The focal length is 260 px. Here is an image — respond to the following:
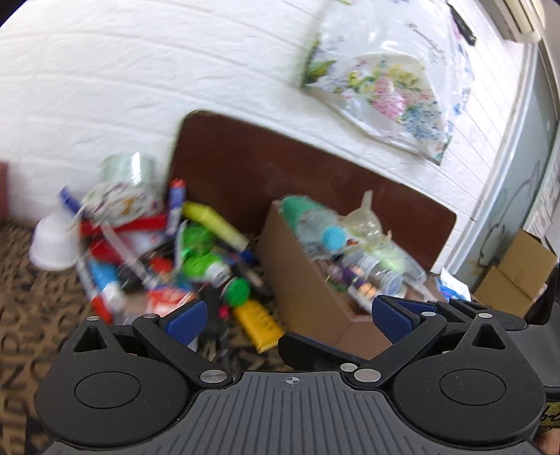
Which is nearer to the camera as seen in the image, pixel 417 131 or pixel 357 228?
pixel 357 228

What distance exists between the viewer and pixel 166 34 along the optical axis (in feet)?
0.96

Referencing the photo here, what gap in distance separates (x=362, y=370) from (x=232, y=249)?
414 millimetres

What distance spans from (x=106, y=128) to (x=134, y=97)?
71mm

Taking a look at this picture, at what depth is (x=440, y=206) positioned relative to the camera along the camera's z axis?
716 millimetres

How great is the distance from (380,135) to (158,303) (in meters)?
0.53

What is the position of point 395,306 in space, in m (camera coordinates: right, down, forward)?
(0.053, 0.034, 0.120)

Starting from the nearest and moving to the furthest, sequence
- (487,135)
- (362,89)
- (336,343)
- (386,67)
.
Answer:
(336,343)
(386,67)
(362,89)
(487,135)

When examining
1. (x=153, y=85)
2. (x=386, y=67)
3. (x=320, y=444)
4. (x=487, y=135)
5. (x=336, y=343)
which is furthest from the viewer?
(x=487, y=135)

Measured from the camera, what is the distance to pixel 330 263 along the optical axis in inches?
15.15

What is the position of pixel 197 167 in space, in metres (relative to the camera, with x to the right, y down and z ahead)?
(-0.161, -0.122, 0.427)

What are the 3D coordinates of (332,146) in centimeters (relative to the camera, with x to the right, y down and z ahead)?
(9.0, -19.2, 52.6)

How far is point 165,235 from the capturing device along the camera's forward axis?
1.209 ft

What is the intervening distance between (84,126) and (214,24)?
0.913 feet

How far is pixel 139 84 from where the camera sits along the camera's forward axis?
32.2 centimetres

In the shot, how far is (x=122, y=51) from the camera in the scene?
0.906 feet

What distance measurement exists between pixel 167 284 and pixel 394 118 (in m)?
0.53

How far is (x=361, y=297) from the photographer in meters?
0.30

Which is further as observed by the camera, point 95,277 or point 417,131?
point 417,131

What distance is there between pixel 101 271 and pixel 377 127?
57.9 cm

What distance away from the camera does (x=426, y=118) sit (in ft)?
1.64

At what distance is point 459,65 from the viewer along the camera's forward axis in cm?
46.5
